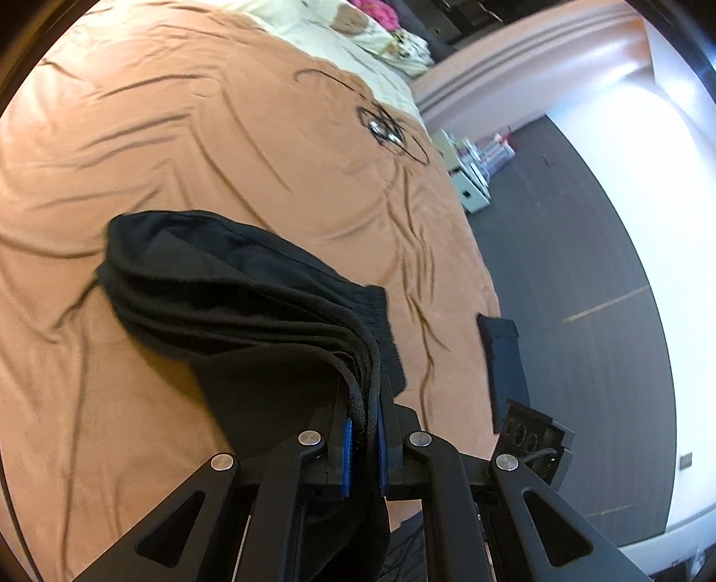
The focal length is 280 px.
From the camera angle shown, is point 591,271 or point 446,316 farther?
point 591,271

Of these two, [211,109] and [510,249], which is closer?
[211,109]

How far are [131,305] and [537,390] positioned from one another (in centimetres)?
160.2

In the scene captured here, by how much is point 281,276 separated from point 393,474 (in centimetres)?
21.4

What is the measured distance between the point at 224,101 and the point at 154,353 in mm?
349

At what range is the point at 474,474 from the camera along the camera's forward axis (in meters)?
0.06

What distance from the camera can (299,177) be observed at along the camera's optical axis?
359 mm

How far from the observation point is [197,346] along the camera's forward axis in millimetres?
167

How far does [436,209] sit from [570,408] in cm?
126.5

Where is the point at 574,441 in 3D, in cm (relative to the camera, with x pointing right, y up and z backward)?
(112.0, -75.3, -96.2)

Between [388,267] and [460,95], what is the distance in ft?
4.54

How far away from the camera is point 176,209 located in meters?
0.22

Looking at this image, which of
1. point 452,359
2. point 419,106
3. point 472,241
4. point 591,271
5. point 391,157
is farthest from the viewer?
point 419,106

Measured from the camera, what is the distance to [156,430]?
14.3 cm

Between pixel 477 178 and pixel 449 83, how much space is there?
0.58 metres

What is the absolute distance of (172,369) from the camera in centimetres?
17.3

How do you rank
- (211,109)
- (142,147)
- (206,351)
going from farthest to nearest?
(211,109)
(142,147)
(206,351)

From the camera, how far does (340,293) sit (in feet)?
0.91

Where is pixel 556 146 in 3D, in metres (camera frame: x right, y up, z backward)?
(1.209, 0.915, -1.239)

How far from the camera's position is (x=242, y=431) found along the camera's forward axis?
0.17 m

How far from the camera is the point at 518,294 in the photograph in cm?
135.8

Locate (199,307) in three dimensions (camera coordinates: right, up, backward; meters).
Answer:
(-0.108, -0.010, -0.170)

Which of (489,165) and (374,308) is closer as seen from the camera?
(374,308)
